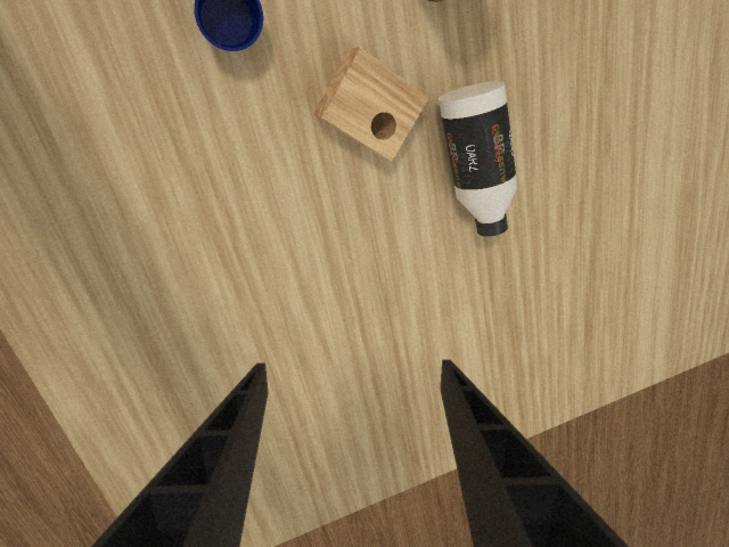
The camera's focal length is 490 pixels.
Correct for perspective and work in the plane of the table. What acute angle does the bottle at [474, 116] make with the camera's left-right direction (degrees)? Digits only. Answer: 74
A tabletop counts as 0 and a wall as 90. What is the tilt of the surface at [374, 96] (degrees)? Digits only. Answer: 0
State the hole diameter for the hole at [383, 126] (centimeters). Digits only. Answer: 2.2
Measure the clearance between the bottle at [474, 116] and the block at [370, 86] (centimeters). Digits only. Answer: 1.4
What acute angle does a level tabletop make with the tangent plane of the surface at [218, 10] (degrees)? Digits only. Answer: 0
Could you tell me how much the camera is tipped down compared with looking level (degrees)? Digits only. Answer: 61
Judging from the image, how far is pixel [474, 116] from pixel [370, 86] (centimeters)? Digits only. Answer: 9.0
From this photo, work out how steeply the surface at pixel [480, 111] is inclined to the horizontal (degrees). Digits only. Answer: 18
